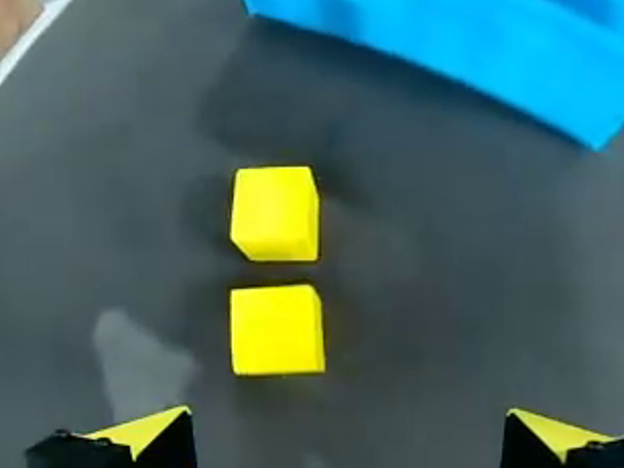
<question>Is the yellow cube seen at (275, 320) small enough across to fit a 0.79 in opening?
[A] No [B] Yes</question>
<answer>A</answer>
